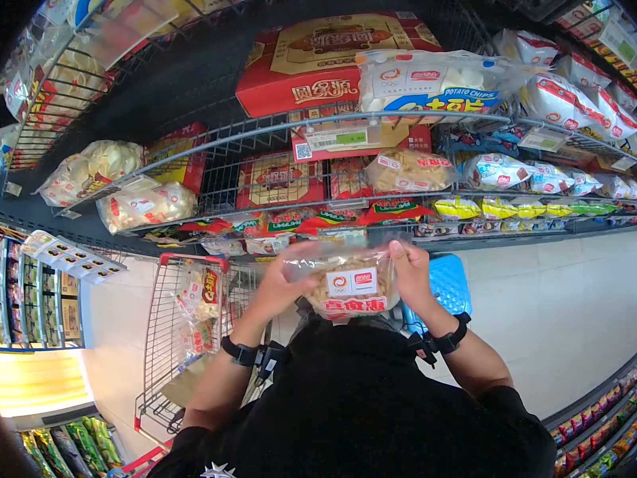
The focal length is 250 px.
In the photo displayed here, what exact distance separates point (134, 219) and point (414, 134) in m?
0.932

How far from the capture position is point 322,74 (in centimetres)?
33.5

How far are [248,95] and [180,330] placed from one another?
1.045 m

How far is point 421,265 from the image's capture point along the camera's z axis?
1.117ft

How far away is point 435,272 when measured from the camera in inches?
35.99

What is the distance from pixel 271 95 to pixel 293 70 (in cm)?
5.9

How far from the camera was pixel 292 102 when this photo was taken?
1.285ft

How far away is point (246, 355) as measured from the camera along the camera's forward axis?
366 millimetres

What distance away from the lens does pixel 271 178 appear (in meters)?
1.048

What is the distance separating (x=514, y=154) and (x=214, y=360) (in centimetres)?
100.7

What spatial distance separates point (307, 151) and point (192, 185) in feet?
1.387

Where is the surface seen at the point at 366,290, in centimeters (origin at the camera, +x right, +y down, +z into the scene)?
(7.6, 8.1, 37.8)

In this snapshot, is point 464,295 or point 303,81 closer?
point 303,81

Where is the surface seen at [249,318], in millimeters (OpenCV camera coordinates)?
(-110, 125, 364)

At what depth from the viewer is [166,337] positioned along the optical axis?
92.0 cm

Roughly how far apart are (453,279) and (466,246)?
14.23 inches

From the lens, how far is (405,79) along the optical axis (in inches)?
8.10

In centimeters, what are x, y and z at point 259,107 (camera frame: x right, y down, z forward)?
(-11.2, -24.3, 39.8)

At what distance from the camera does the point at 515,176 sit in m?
0.431
